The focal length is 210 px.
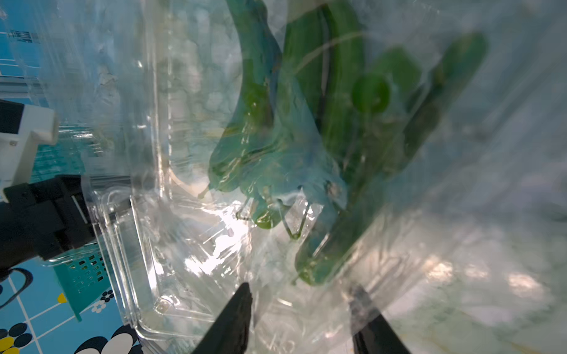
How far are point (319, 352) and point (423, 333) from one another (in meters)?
0.078

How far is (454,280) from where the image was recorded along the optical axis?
99mm

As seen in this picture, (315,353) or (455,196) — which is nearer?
(455,196)

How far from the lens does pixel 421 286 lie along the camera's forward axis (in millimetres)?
109

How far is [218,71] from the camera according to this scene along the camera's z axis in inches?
5.81

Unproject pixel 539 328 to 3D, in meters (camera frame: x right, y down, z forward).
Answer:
(0.111, 0.062, 0.085)

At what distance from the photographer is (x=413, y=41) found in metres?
0.087

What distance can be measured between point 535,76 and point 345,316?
142mm

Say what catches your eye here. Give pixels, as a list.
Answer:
- clear crinkly plastic clamshell box [139,251]
- slender glossy green peppers [333,100]

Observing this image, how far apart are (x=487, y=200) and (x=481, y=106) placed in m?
0.036

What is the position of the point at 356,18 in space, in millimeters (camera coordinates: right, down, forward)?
(34, -68, 95)

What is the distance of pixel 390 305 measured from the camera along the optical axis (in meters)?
0.121

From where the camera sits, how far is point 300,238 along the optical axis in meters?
0.153

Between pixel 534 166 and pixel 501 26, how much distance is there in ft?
0.163

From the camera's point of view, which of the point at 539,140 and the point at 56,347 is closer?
the point at 539,140

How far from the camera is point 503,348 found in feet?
0.310

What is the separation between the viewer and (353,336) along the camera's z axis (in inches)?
3.29

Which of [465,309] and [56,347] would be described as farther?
[56,347]
